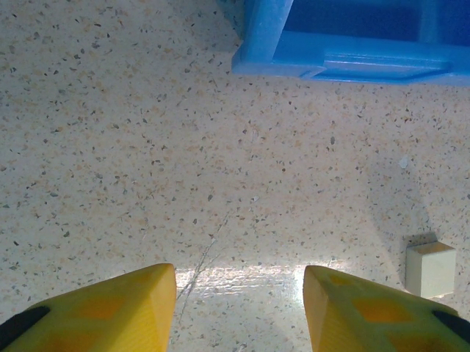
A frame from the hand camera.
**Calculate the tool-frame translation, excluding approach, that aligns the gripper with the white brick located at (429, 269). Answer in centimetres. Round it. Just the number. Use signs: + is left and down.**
[-15, 9]

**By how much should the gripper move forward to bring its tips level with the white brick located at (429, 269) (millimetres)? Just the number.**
98

